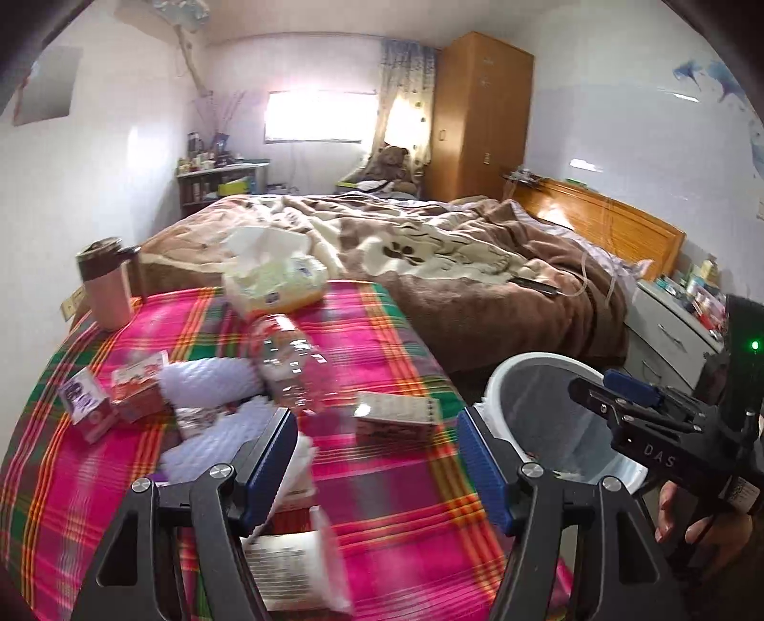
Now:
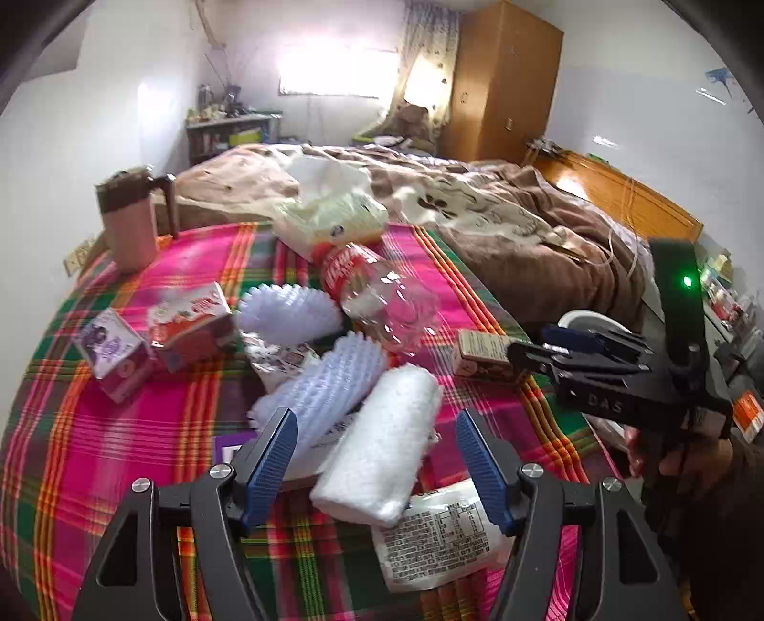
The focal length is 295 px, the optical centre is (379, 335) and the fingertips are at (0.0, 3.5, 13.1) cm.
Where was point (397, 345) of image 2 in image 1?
[299, 406]
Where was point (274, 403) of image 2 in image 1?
[176, 454]
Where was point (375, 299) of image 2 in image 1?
[281, 367]
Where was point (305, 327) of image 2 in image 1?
[214, 394]
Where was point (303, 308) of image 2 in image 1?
[211, 378]
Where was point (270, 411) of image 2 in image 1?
[173, 459]
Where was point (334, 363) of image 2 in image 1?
[232, 424]
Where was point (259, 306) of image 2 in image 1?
[165, 380]
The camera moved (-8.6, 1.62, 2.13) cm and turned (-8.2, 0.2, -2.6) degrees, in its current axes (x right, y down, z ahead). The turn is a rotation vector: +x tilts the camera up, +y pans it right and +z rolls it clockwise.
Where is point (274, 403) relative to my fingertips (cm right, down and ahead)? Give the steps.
In image 1: (176, 454)
Lens distortion: too large to triangulate
Estimated depth: about 14.0 cm
Right of the camera: about -5.3 cm
Down from the camera: about 3.4 cm
From the fingertips = (right, down, depth) - fingertips = (-5.3, 3.4, 14.0) - (0.0, 3.5, 13.1) = (-5.3, -0.1, 0.9) cm
Would closing now pinch that exact spot? no
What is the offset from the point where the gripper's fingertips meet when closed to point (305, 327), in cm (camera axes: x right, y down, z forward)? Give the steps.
In image 1: (214, 394)
Lens distortion: too large to triangulate
Estimated depth: about 19.1 cm
Right of the camera = (x - centre x) * depth / focal length = (305 - 379) * 19.1 / 295 = -4.8 cm
Down from the camera = (y - centre y) * depth / focal length = (327 - 335) * 19.1 / 295 = -0.5 cm
From the fingertips = (right, down, depth) - fingertips = (-4.8, -0.5, 19.1) - (0.0, 3.5, 13.1) = (-4.8, -4.0, 6.0) cm
Would closing now pinch that exact spot? no
